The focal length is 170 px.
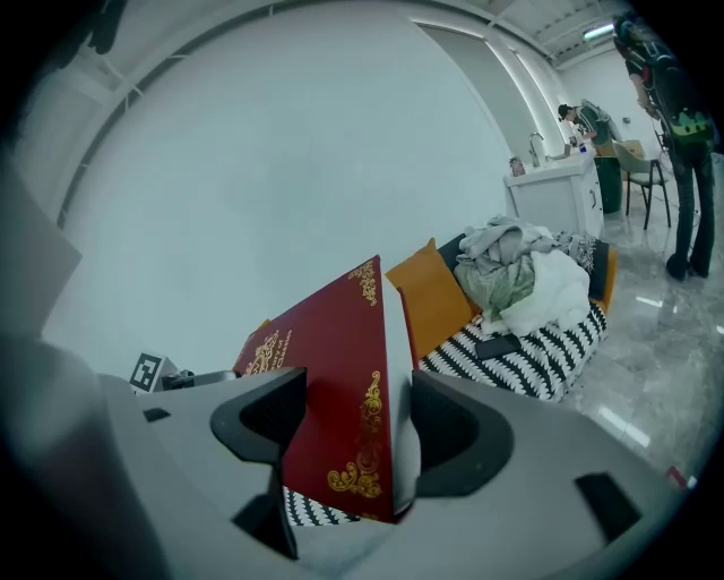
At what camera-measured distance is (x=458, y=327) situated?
63.6 cm

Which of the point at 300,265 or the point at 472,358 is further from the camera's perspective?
the point at 300,265

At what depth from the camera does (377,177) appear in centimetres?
68.2

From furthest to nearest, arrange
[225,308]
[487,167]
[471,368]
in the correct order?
1. [487,167]
2. [225,308]
3. [471,368]

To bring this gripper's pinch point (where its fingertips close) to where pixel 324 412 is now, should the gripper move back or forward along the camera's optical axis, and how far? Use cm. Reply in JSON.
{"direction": "back", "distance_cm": 2.6}

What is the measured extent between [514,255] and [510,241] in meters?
0.05

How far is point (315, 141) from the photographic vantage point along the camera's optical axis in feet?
1.96

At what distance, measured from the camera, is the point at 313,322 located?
0.12m

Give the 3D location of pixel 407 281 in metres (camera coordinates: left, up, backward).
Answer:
(-0.160, 0.024, -0.596)

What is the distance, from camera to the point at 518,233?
0.48 metres

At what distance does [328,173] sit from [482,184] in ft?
2.79

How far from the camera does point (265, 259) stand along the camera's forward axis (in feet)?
2.23

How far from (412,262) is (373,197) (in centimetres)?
34.0

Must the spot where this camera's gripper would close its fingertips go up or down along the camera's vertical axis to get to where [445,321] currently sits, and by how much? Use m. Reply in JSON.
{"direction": "down", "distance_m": 0.074}

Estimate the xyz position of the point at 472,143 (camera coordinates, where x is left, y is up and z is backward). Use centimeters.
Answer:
(-63.1, 83.4, -70.8)

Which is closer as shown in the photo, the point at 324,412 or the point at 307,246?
the point at 324,412

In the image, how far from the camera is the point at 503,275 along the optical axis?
0.52m

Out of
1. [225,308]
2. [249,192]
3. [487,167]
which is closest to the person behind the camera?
[249,192]

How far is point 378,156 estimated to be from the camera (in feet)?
2.17

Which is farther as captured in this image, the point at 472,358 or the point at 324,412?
the point at 472,358

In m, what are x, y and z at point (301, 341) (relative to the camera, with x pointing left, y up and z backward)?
(0.045, -0.039, -0.119)

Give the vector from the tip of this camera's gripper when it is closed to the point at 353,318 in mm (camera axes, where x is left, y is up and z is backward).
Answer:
(-1, 34, 0)

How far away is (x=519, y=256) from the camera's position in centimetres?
49.2

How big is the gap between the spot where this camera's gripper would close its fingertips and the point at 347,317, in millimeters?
34

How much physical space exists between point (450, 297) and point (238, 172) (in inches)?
40.51

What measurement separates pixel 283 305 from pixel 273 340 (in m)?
0.66

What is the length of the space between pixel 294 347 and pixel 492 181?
126.2 centimetres
